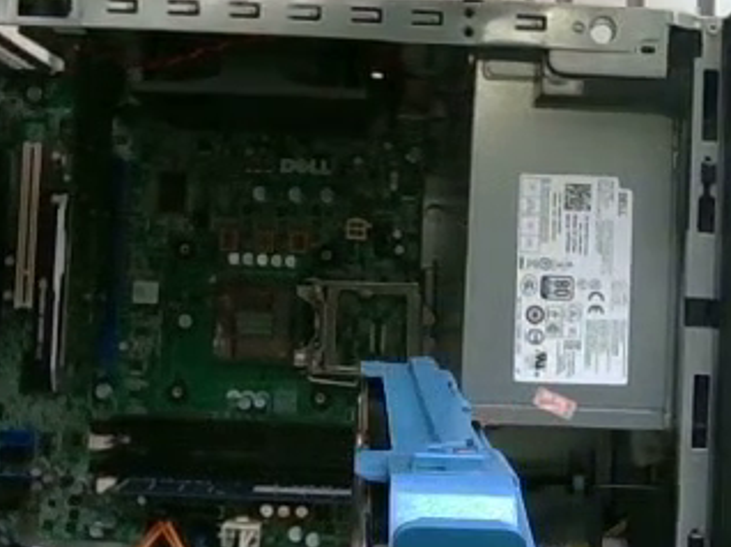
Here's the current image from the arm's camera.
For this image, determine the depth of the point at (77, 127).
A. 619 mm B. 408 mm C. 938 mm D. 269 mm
B
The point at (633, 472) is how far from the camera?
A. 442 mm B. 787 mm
A
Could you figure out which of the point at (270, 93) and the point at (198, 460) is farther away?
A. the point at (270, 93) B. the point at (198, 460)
B
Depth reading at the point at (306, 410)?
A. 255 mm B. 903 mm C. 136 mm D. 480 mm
D
